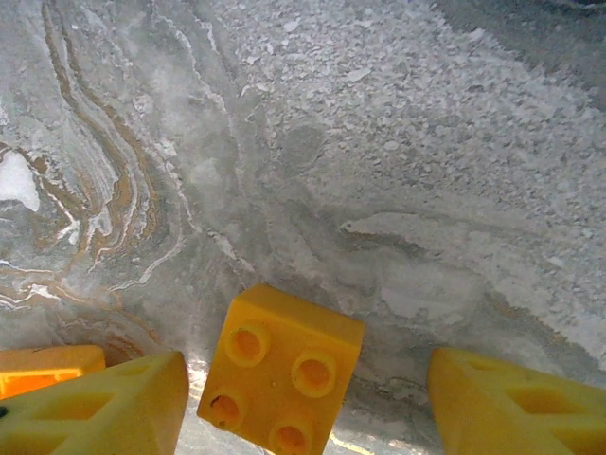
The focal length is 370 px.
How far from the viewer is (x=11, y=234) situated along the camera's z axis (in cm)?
12.1

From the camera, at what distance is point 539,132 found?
8.7 centimetres

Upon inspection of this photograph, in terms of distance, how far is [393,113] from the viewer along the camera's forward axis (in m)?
0.094

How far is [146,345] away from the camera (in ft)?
0.369

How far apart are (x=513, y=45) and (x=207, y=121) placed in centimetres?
8.1

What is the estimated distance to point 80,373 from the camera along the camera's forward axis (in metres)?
0.091

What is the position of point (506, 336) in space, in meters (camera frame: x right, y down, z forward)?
(0.050, 0.027, 0.091)

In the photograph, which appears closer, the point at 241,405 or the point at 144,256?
the point at 241,405

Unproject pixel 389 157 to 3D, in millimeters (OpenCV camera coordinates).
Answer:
(22, -18, 95)

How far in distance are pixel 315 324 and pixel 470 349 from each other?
0.134 ft

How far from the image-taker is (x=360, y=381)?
99 millimetres

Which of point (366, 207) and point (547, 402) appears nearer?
point (547, 402)

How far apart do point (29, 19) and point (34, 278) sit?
83mm

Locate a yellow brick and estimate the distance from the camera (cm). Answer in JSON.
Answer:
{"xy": [282, 370], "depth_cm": 8.2}

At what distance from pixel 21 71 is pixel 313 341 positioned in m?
0.125

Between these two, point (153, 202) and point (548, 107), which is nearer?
point (548, 107)

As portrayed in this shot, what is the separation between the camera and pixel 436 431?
96 mm

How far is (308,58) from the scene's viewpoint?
3.87 inches
